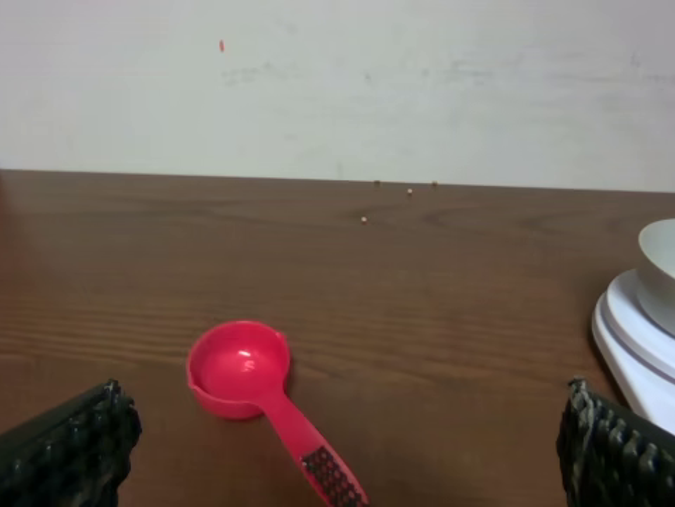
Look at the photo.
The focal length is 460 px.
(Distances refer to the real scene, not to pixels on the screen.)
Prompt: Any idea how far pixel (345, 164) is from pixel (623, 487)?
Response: approximately 55 centimetres

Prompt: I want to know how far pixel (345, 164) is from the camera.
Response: approximately 60 centimetres

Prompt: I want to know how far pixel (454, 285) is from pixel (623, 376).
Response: approximately 15 centimetres

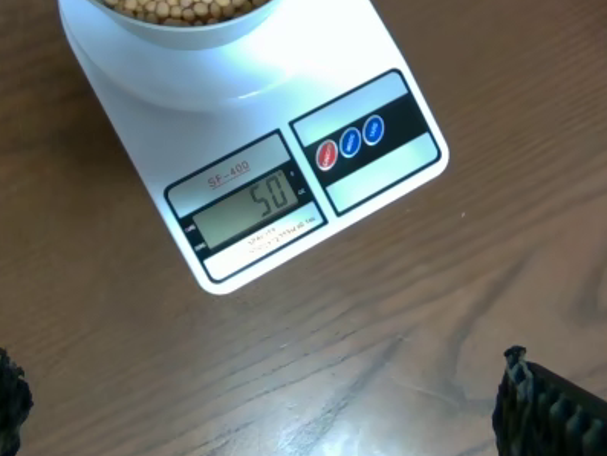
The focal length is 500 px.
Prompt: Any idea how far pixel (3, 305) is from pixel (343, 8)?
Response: approximately 24 centimetres

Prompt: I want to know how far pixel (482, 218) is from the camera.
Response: approximately 29 centimetres

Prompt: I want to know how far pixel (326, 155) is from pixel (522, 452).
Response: approximately 19 centimetres

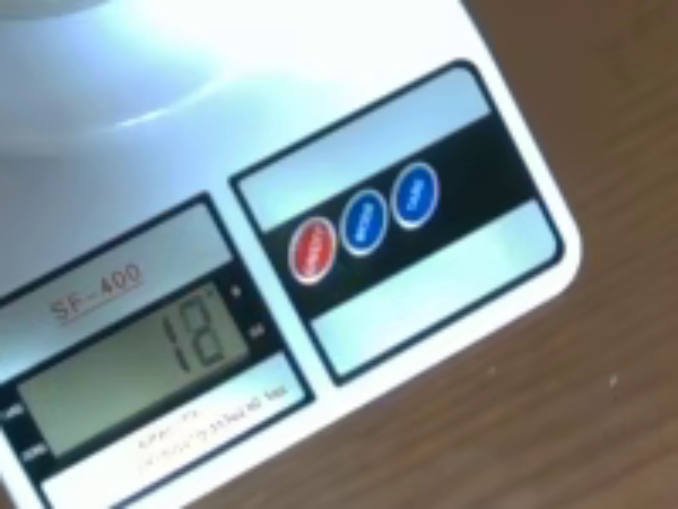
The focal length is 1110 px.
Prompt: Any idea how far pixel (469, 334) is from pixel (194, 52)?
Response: approximately 9 centimetres

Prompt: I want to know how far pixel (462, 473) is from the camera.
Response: approximately 28 centimetres

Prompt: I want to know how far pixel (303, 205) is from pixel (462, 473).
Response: approximately 8 centimetres

